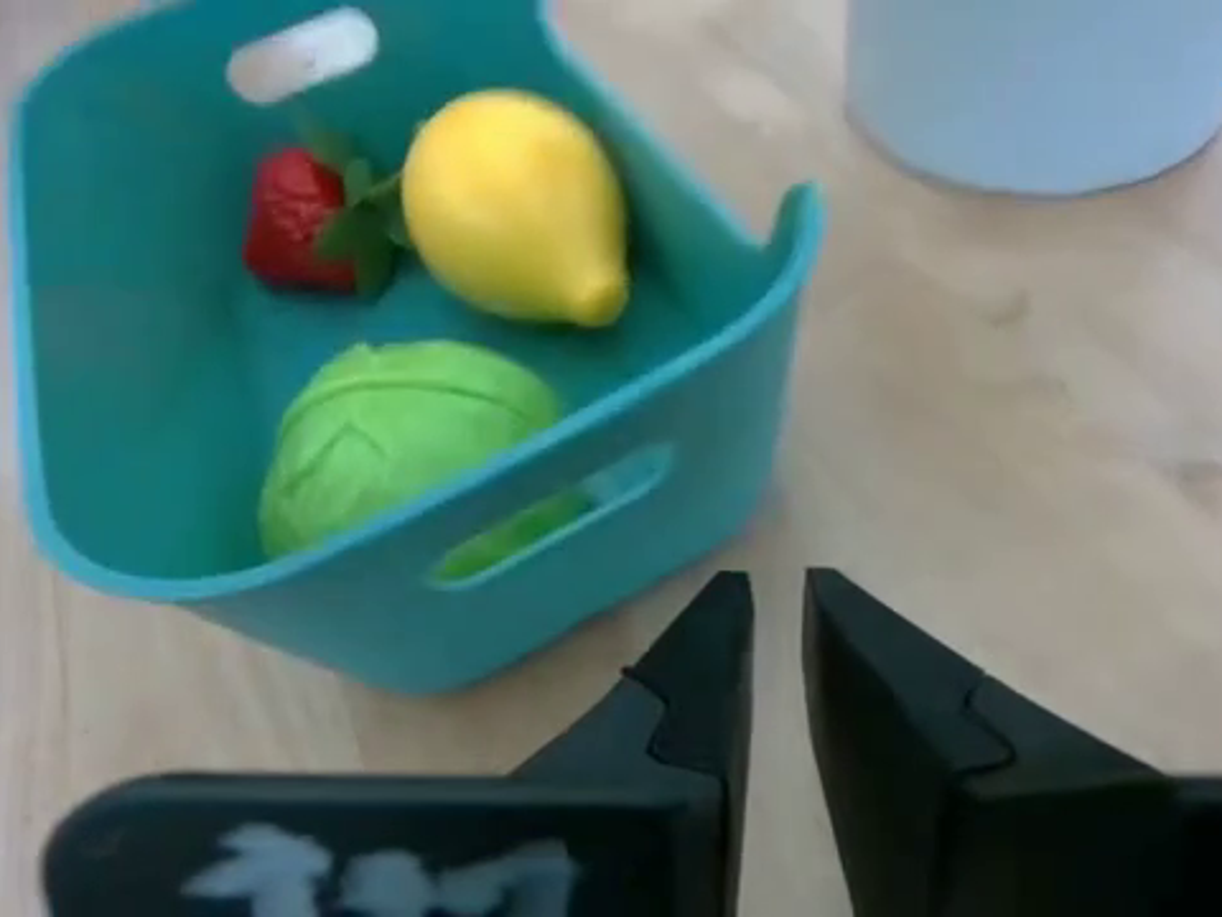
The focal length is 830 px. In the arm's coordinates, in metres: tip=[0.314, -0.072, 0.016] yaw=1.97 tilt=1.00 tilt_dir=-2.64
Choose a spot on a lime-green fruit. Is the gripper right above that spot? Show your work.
Lime-green fruit: pixel (411, 411)
Where the gripper would land: (791, 690)
Gap right in the image ≈ -0.052 m
Gap up in the image ≈ 0.031 m
Image right, in the arm's axes = (cos(yaw), sin(yaw)) = (cos(1.97), sin(1.97)) = (-0.389, 0.921)
Image up, in the arm's axes = (-sin(yaw), cos(yaw)) = (-0.921, -0.389)
Move = gap right × image right + gap up × image up = -0.052 × (-0.389, 0.921) + 0.031 × (-0.921, -0.389) = (-0.008, -0.060) m
New position = tip + move = (0.314, -0.072) + (-0.008, -0.060) = (0.306, -0.132) m
Distance to move = √((-0.008)² + (-0.060)²) = 0.061 m
Lined up (within 0.02 m)? 0.061 ≥ 0.02, so no
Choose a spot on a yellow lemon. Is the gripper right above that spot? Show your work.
Yellow lemon: pixel (512, 189)
Where the gripper would land: (791, 690)
Gap right in the image ≈ -0.044 m
Gap up in the image ≈ 0.085 m
Image right, in the arm's axes = (cos(yaw), sin(yaw)) = (cos(1.97), sin(1.97)) = (-0.389, 0.921)
Image up, in the arm's axes = (-sin(yaw), cos(yaw)) = (-0.921, -0.389)
Move = gap right × image right + gap up × image up = -0.044 × (-0.389, 0.921) + 0.085 × (-0.921, -0.389) = (-0.061, -0.074) m
New position = tip + move = (0.314, -0.072) + (-0.061, -0.074) = (0.253, -0.146) m
Distance to move = √((-0.061)² + (-0.074)²) = 0.096 m
Lined up (within 0.02 m)? 0.096 ≥ 0.02, so no
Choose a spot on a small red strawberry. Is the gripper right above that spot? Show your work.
Small red strawberry: pixel (319, 243)
Where the gripper would land: (791, 690)
Gap right in the image ≈ -0.098 m
Gap up in the image ≈ 0.101 m
Image right, in the arm's axes = (cos(yaw), sin(yaw)) = (cos(1.97), sin(1.97)) = (-0.389, 0.921)
Image up, in the arm's axes = (-sin(yaw), cos(yaw)) = (-0.921, -0.389)
Move = gap right × image right + gap up × image up = -0.098 × (-0.389, 0.921) + 0.101 × (-0.921, -0.389) = (-0.055, -0.130) m
New position = tip + move = (0.314, -0.072) + (-0.055, -0.130) = (0.259, -0.202) m
Distance to move = √((-0.055)² + (-0.130)²) = 0.141 m
Lined up (within 0.02 m)? 0.141 ≥ 0.02, so no
